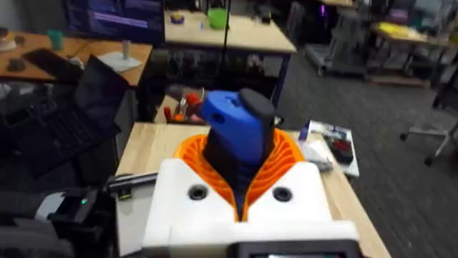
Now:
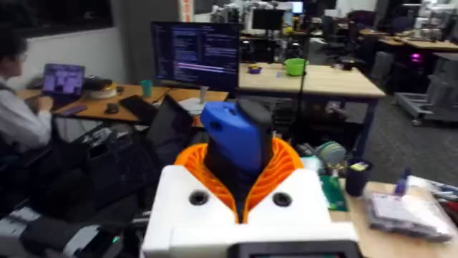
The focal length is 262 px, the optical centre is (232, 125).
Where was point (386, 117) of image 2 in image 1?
[297, 68]
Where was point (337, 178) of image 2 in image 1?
hidden
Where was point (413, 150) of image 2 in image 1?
[316, 97]
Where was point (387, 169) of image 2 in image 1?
[295, 114]
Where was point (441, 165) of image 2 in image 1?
[334, 108]
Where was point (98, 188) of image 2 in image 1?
[29, 155]
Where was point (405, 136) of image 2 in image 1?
[310, 85]
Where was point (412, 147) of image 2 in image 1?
[315, 94]
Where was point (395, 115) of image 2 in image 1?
[304, 66]
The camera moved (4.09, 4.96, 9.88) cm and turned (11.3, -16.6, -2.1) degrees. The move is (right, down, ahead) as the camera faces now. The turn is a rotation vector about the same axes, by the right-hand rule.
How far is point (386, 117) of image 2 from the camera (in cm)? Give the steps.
Same point in image 1: (297, 68)
Lens distortion: small
With the camera's turn undone = (297, 68) rotated by (-11.3, 16.6, 2.1) degrees = (385, 121)
Disparity in y = 121 - 117 = 4 px, too small to triangulate
Estimated depth ≈ 327.0 cm
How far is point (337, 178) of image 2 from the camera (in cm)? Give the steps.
Same point in image 1: hidden, so can't triangulate
Estimated depth ≈ 84.5 cm
